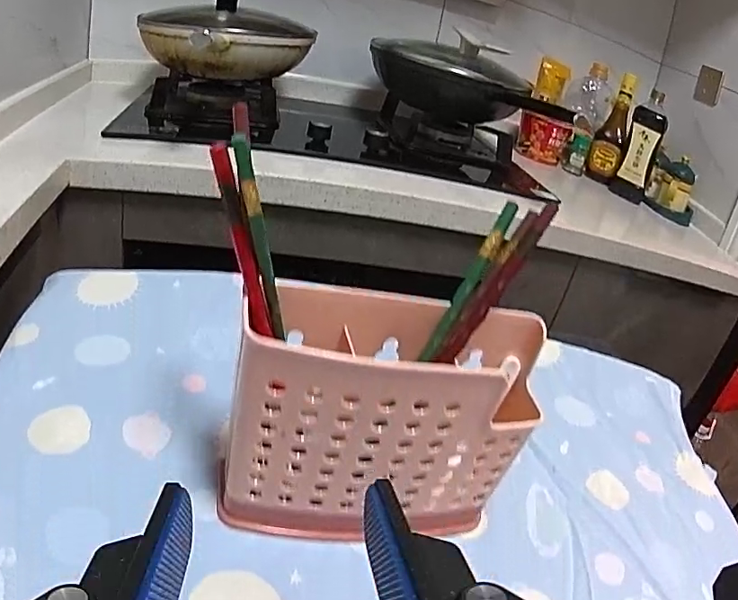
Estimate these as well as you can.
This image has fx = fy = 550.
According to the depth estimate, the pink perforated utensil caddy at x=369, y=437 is 11 in from the camera.
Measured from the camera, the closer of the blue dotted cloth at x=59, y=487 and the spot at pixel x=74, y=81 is the blue dotted cloth at x=59, y=487.
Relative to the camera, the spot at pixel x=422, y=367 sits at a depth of 10 in.
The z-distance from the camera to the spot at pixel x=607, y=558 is 14 in.
